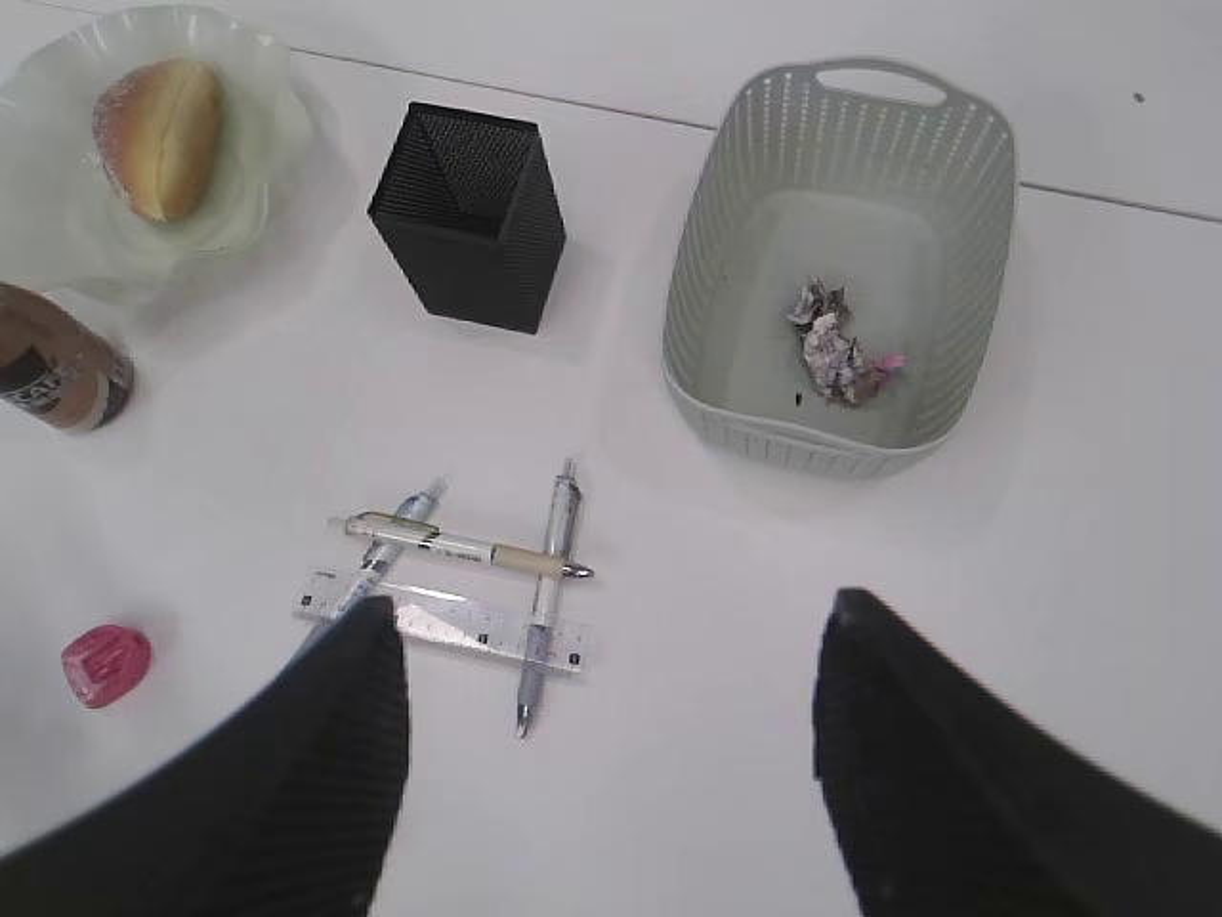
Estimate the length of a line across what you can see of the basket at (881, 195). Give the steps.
True size ≈ 16.0 cm
Edges: (685, 229), (998, 301)
Size in pixels = √((998 − 685)² + (301 − 229)²) = 321 px
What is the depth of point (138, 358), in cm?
58.7
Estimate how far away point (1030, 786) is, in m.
0.075
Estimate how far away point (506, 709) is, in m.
0.491
